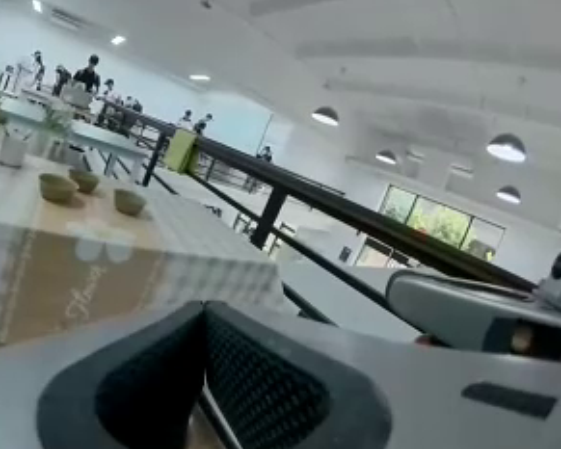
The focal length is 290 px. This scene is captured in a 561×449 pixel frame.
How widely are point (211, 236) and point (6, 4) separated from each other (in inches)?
241.22

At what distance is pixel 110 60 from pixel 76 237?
17.476 ft

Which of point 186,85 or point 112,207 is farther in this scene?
point 186,85

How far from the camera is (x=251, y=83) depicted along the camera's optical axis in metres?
5.017

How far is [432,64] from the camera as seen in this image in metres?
4.300

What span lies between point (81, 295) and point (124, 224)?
217 mm

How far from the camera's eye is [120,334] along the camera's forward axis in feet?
0.249

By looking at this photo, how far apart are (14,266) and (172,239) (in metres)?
0.409

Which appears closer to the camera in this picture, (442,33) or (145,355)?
(145,355)

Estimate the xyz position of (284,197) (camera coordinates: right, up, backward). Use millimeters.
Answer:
(18, 110, -1220)

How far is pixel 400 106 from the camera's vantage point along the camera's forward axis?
5.911 metres

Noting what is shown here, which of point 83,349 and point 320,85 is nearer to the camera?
point 83,349

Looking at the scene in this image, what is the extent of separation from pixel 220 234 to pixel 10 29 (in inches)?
233.17

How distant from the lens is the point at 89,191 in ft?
2.445

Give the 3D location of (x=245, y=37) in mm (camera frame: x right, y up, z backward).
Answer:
(-476, 3338, -4548)

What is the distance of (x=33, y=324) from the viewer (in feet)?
1.631

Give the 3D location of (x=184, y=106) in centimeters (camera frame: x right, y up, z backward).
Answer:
(-174.2, 219.3, -491.5)

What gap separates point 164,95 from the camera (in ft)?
15.485

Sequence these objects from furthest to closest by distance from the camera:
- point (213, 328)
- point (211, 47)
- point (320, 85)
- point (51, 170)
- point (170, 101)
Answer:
point (320, 85) > point (170, 101) > point (211, 47) > point (51, 170) > point (213, 328)

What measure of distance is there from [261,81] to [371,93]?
241.5cm

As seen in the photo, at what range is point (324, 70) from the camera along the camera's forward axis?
5486mm

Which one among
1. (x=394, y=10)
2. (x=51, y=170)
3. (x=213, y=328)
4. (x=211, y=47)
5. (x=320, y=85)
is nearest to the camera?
(x=213, y=328)

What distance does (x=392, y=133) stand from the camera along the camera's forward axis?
259.96 inches
